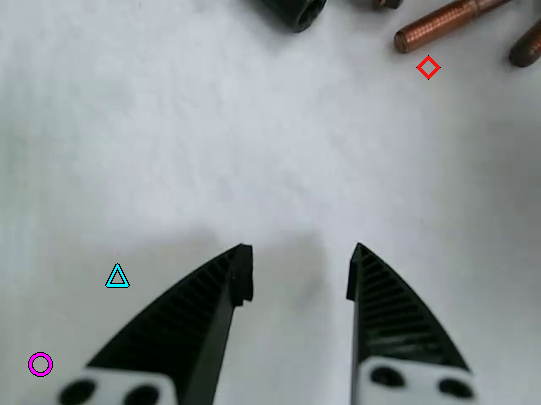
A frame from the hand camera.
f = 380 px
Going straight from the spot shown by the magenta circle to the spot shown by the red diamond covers 0.181 m.
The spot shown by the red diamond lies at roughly 0.146 m from the camera.
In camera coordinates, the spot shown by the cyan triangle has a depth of 0.141 m.
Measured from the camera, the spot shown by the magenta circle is 0.138 m away.
